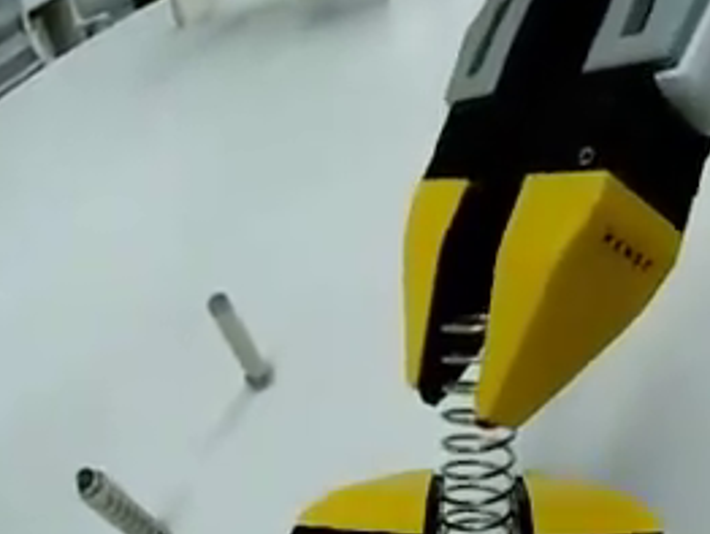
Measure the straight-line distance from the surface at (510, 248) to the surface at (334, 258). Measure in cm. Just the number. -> 26.5
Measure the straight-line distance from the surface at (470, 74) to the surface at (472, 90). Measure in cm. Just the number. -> 0.7
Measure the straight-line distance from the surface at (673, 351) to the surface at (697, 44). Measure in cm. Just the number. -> 21.0
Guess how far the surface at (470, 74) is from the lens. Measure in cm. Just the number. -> 13.8
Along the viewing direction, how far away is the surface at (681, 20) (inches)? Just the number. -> 3.1
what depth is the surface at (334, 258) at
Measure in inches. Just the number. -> 14.2
